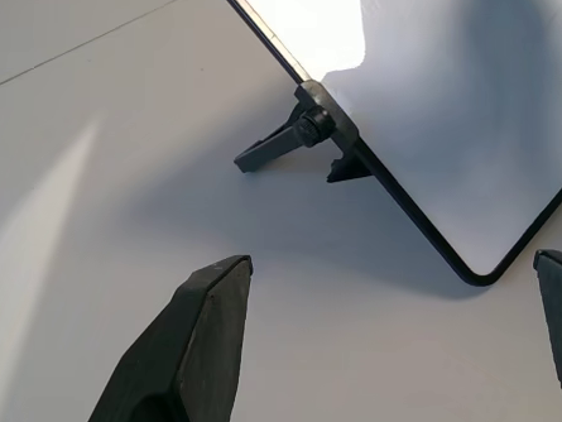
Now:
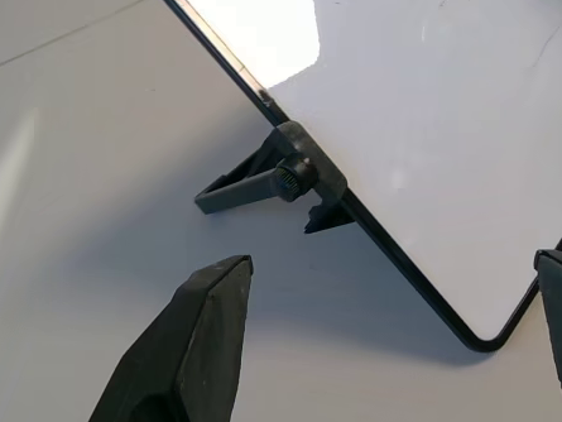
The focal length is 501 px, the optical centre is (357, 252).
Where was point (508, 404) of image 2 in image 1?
[498, 332]
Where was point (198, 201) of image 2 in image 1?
[237, 161]
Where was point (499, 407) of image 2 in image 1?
[490, 334]
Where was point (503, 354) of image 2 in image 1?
[497, 288]
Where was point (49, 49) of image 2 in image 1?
[112, 33]
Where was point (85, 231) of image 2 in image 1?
[142, 185]
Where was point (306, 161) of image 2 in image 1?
[324, 112]
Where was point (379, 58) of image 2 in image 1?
[392, 29]
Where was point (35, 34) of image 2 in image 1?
[100, 20]
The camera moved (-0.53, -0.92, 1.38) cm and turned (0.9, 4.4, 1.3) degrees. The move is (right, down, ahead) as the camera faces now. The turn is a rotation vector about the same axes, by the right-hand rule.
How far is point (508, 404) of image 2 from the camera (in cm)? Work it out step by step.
Same point in image 1: (498, 332)
Lens distortion: small
With the camera's turn undone = (498, 332) rotated by (-0.9, -4.4, -1.3) degrees = (459, 336)
Parallax in y = 336 - 404 = -68 px
Pixels from centre = 336 - 252 = 84 px
Depth = (focal length * move down - pixels from centre * move ahead) / parallax = (501 * (-0.92) - 84 * 1.38) / (-68) = (-460.92 - 115.92) / (-68) = -576.84 / (-68) = 8.5 cm
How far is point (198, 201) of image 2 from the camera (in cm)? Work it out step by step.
Same point in image 1: (237, 161)
Lens distortion: small
With the camera's turn undone = (237, 161) rotated by (-0.9, -4.4, -1.3) degrees = (194, 170)
Parallax in y = 170 - 201 = -31 px
Pixels from centre = 170 - 252 = -82 px
Depth = (focal length * move down - pixels from centre * move ahead) / parallax = (501 * (-0.92) - (-82) * 1.38) / (-31) = (-460.92 - (-113.16)) / (-31) = -347.76 / (-31) = 11.2 cm
